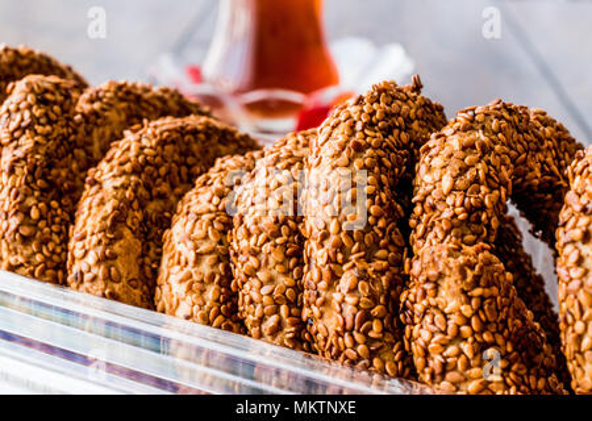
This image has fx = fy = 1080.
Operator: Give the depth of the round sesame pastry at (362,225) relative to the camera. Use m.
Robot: 0.241
